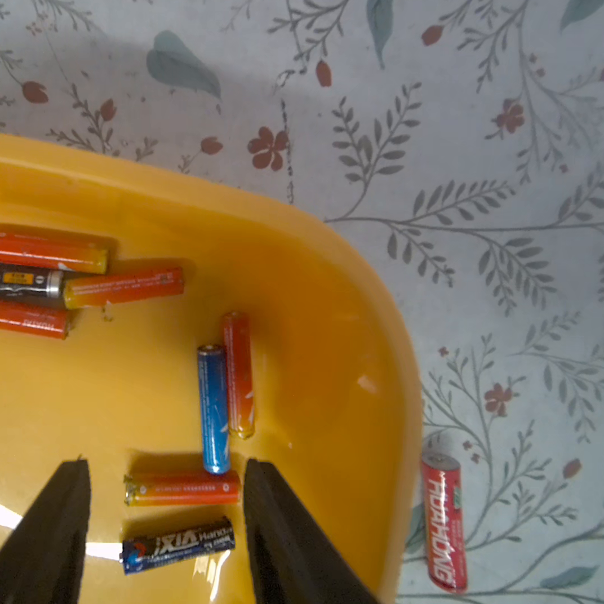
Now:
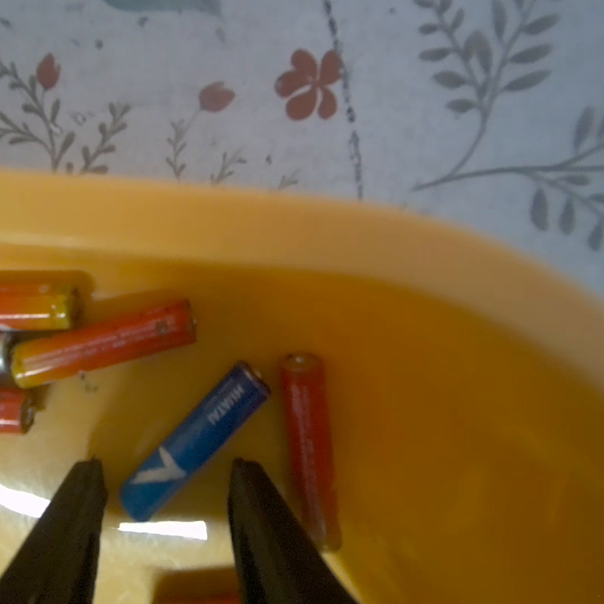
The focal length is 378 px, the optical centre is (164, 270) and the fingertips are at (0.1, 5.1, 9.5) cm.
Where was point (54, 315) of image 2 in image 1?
[96, 263]
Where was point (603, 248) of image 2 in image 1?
[426, 275]
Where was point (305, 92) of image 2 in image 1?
[265, 153]
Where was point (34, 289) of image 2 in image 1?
[85, 244]
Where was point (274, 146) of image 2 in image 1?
[242, 181]
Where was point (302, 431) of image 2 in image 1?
[229, 356]
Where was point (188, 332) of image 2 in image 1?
[179, 285]
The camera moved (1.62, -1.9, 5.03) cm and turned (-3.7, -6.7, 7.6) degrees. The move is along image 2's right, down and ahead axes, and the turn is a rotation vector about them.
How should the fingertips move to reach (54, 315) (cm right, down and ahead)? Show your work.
Same point in image 1: (96, 263)
Lens distortion: small
Without the rotation = (96, 263) rotated by (3.7, 6.7, -7.6) degrees = (139, 245)
Shift in x = 139 - 54 = 85 px
Pixels from centre = 139 - 164 = -25 px
Depth = (focal length · move right - pixels from centre · move ahead) / shift = (378 · 1.62 - (-25) · 5.03) / 85 = (612.36 - (-125.75)) / 85 = 738.11 / 85 = 8.7 cm
Right of the camera = (x - centre x) · depth / focal length = (54 - 164) · 8.7 / 378 = -2.5 cm
Down from the camera = (y - centre y) · depth / focal length = (315 - 270) · 8.7 / 378 = 1.0 cm
Offset = (right, down, depth) - fingertips = (-2.5, 1.0, 8.7) - (0.1, 5.1, 9.5) = (-2.6, -4.1, -0.8) cm
Would closing now pinch that exact spot? no
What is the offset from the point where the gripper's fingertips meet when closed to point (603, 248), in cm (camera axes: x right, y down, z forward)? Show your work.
Same point in image 1: (426, 275)
Lens distortion: small
Without the rotation = (426, 275) rotated by (3.7, 6.7, -7.6) degrees = (495, 209)
Shift in x = 495 - 603 = -108 px
Pixels from centre = 495 - 164 = 331 px
Depth = (focal length · move right - pixels from centre · move ahead) / shift = (378 · 1.62 - 331 · 5.03) / (-108) = (612.36 - 1664.93) / (-108) = -1052.57 / (-108) = 9.7 cm
Right of the camera = (x - centre x) · depth / focal length = (603 - 164) · 9.7 / 378 = 11.3 cm
Down from the camera = (y - centre y) · depth / focal length = (248 - 270) · 9.7 / 378 = -0.6 cm
Offset = (right, down, depth) - fingertips = (11.3, -0.6, 9.7) - (0.1, 5.1, 9.5) = (11.2, -5.7, 0.2) cm
Would closing now pinch that exact spot? no
